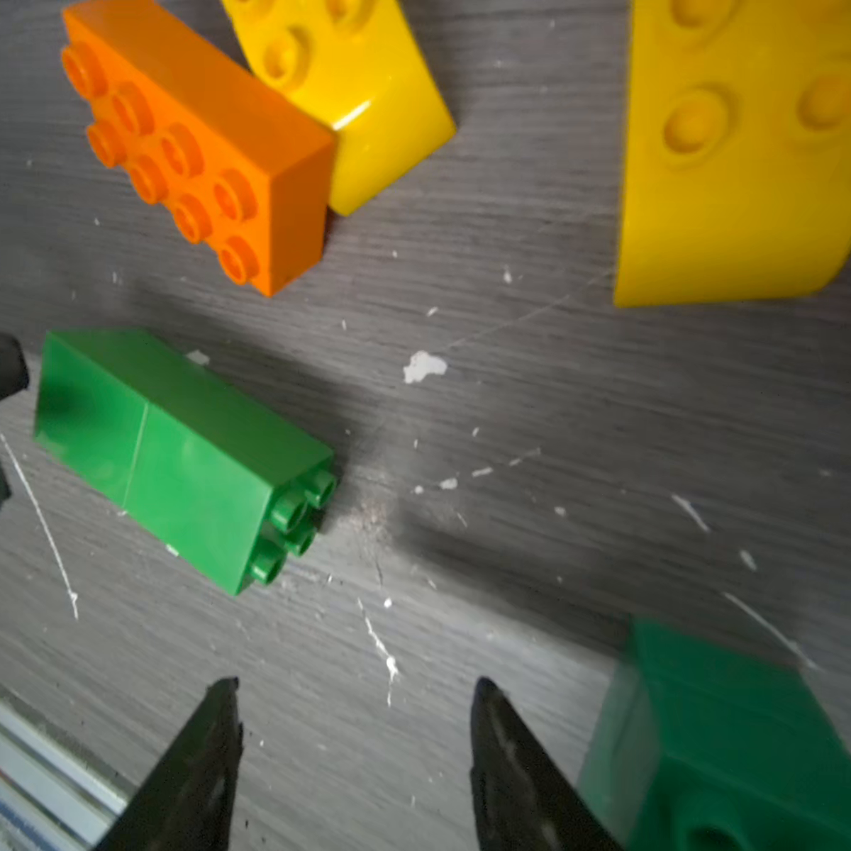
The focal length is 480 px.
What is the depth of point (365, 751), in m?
0.149
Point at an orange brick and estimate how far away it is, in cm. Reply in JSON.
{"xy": [223, 154], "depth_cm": 9.4}
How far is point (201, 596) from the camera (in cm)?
16.7
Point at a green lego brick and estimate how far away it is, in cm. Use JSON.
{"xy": [204, 465], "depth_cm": 11.3}
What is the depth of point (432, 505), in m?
0.125
